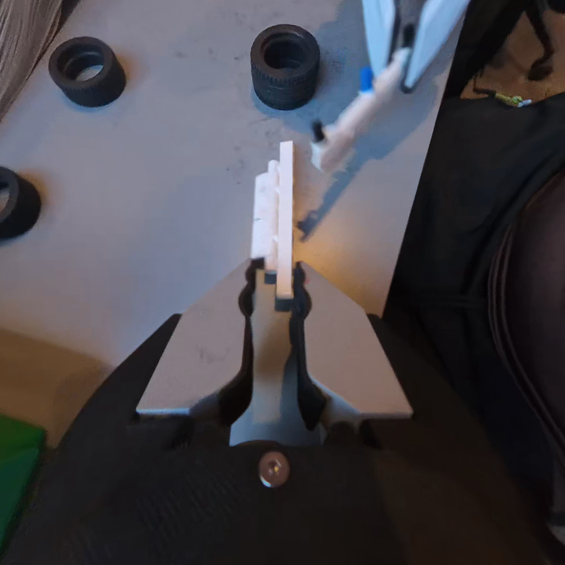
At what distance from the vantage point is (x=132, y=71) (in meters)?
0.18

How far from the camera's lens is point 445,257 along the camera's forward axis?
0.27 meters

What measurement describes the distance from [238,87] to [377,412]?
0.699 feet

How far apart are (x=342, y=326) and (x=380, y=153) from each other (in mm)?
137

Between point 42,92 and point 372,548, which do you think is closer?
point 372,548

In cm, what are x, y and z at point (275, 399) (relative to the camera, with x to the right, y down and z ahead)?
(-0.4, 6.5, 14.0)

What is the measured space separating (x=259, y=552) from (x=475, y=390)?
0.26 metres

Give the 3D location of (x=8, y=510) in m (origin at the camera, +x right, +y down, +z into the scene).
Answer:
(-0.116, 0.097, 0.105)

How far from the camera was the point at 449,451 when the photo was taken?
5.6cm

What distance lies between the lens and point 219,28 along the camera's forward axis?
19.4cm

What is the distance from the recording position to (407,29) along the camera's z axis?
131 mm

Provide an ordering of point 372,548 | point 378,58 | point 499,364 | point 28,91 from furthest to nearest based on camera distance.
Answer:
1. point 499,364
2. point 28,91
3. point 378,58
4. point 372,548

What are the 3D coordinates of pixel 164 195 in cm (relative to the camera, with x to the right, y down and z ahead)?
(-7.6, -5.5, 16.5)

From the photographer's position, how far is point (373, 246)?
0.525 feet

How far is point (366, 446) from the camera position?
63 millimetres

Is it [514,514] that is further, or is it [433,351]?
[433,351]

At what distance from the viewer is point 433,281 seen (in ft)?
0.89

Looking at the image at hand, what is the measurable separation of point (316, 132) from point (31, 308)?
0.605ft

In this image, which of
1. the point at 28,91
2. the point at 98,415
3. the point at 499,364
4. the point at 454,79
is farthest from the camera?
the point at 454,79

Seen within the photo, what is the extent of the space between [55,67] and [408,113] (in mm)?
233

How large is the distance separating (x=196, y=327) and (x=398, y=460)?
67 millimetres

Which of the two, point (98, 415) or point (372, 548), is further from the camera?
point (98, 415)

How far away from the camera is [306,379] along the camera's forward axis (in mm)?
71
